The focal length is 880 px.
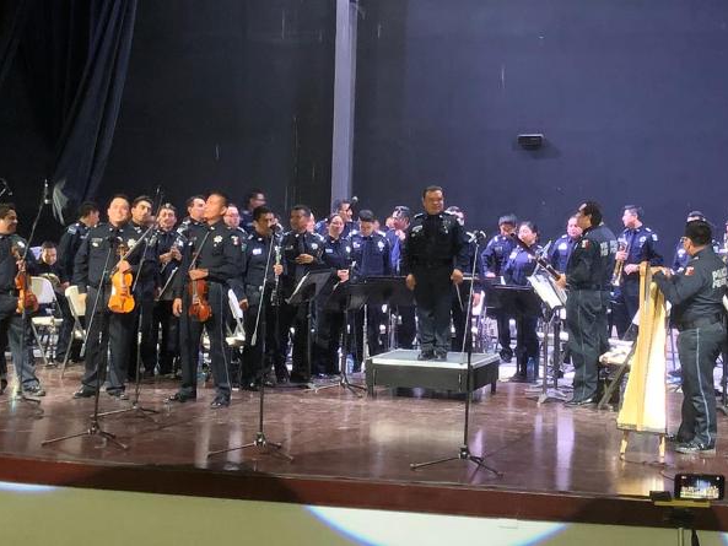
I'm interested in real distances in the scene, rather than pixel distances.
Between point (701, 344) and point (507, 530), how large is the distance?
227 cm

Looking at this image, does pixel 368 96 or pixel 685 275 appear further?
pixel 368 96

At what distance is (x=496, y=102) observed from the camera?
13217mm

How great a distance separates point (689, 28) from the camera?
1245cm

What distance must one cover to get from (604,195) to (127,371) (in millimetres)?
7245

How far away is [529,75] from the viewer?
13.1 m

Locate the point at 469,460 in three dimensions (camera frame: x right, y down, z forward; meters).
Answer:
(0.70, 1.24, 5.79)

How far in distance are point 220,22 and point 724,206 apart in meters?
8.09

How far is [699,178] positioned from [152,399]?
27.1ft

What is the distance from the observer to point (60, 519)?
17.7 feet

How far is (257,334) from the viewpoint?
28.3 feet

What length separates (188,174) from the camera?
1399cm

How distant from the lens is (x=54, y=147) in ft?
42.0

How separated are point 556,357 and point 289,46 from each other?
7284 mm

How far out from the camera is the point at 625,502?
4.70 meters

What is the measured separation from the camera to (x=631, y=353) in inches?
300

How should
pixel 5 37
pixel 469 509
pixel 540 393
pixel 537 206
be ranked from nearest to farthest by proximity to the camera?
pixel 469 509, pixel 540 393, pixel 5 37, pixel 537 206

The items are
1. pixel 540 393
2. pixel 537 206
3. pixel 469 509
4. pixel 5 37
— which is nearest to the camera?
pixel 469 509

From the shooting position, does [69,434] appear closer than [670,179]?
Yes

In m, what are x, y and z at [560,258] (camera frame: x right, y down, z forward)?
(2.43, -0.18, 10.80)

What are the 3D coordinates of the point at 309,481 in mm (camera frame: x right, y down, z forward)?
(-309, 1200, 5105)

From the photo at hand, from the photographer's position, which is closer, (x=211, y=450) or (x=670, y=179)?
(x=211, y=450)

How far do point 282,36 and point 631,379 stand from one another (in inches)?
376
